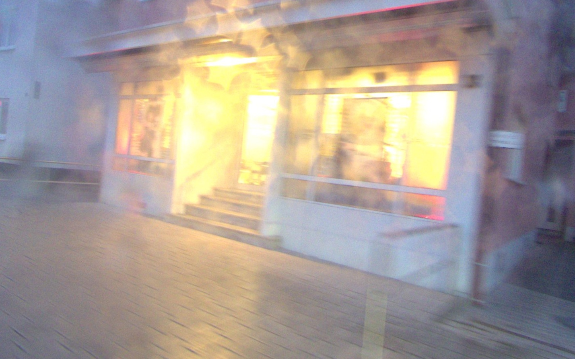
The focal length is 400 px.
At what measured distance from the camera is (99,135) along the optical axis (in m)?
14.4

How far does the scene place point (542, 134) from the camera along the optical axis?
36.3ft

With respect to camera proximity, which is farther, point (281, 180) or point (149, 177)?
point (149, 177)

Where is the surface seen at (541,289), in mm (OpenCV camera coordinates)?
(4781, 1997, 7203)

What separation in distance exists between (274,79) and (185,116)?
1889 mm

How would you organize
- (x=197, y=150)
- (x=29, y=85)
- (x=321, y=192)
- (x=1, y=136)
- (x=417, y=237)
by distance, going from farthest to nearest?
1. (x=1, y=136)
2. (x=29, y=85)
3. (x=197, y=150)
4. (x=321, y=192)
5. (x=417, y=237)

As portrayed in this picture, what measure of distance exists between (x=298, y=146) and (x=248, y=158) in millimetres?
2340

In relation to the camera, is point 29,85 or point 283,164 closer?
point 283,164

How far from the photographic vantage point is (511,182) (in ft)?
22.7

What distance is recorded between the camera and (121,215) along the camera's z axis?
28.0 ft

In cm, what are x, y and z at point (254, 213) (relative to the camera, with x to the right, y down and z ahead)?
(-59, 59, 733)

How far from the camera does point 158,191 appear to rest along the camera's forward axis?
8658 millimetres

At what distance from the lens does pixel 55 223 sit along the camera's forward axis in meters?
7.08

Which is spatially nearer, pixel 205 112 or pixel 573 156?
pixel 205 112

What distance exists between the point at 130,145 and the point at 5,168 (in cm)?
640

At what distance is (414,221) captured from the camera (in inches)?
206

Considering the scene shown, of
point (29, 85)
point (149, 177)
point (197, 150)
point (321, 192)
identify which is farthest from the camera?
point (29, 85)

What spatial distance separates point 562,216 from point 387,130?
49.5 ft

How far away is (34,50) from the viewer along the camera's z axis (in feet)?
40.7

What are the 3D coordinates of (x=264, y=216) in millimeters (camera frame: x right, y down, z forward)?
(-361, 574, 6465)

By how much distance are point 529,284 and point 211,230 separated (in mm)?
6119

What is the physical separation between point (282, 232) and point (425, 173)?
2.52 metres

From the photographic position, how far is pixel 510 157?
21.5 feet
